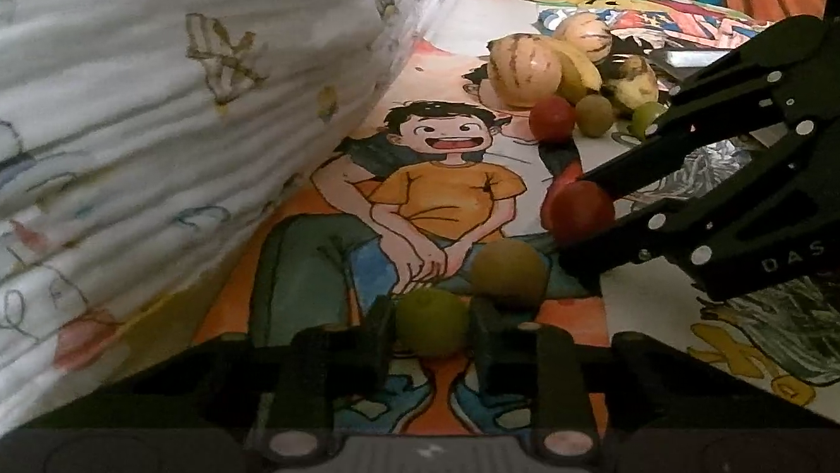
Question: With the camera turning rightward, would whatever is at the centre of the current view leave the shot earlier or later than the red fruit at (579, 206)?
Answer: earlier

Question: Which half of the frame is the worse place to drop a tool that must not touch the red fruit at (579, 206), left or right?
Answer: right

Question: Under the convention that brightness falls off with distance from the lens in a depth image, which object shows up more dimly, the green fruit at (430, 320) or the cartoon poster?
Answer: the cartoon poster

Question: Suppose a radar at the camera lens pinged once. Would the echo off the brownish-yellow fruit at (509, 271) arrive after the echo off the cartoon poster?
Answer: no

